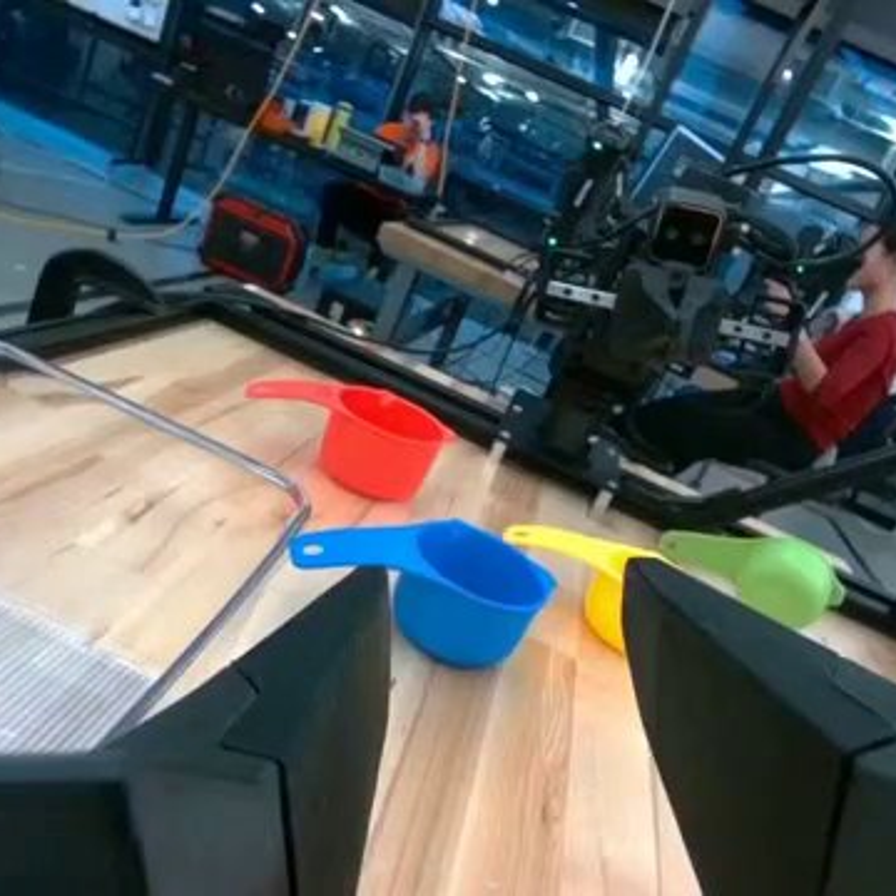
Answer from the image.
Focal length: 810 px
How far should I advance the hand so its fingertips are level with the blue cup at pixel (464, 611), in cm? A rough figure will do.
26 cm

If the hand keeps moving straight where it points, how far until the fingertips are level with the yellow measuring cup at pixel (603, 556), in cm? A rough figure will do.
36 cm

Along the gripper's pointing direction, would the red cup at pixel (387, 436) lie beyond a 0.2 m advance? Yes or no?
Yes

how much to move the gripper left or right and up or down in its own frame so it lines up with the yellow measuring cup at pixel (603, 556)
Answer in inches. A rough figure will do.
4 in to the right, then 7 in down

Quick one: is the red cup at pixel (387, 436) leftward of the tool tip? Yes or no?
Yes

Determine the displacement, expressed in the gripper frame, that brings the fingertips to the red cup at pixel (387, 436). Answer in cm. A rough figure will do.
4 cm to the left, then 12 cm down, then 42 cm forward

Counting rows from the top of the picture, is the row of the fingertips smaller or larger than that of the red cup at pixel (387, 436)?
Larger

